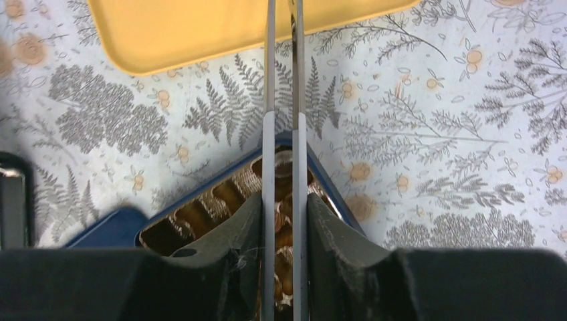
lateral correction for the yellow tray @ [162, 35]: Left
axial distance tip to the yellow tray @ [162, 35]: 18.8 centimeters
